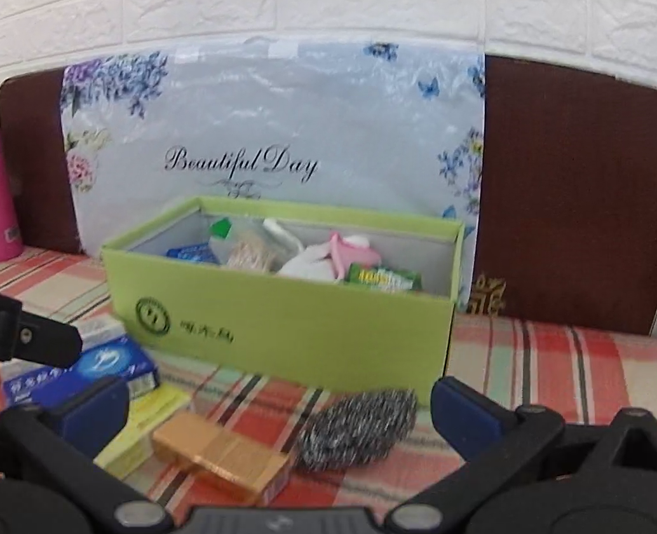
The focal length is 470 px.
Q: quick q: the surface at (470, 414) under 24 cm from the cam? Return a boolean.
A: true
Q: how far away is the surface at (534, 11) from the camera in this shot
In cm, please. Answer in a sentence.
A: The estimated depth of the surface at (534, 11) from the camera is 35.5 cm.
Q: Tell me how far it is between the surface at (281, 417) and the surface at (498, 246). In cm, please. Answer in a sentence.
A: The 3D distance between the surface at (281, 417) and the surface at (498, 246) comes to 25.3 cm.
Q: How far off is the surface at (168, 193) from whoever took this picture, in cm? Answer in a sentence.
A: The distance between the lens and the surface at (168, 193) is 50.1 cm.
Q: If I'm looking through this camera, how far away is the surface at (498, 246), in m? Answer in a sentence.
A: In this image, the depth of the surface at (498, 246) is roughly 0.425 m.
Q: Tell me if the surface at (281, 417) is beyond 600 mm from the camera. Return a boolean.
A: false
